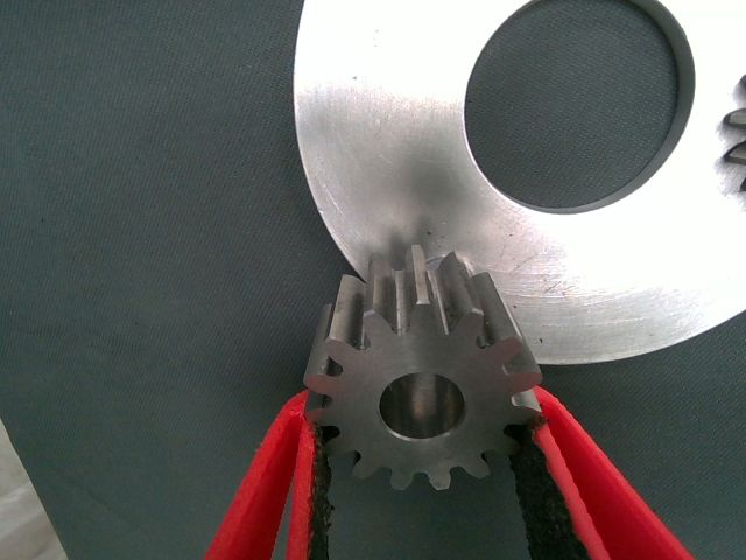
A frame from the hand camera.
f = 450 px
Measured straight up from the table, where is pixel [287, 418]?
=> Its height is 0.059m.
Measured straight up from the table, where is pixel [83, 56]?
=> Its height is 0.000m.
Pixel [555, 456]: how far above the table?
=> Its height is 0.062m.
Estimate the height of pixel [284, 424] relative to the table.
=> It's 0.061m up.
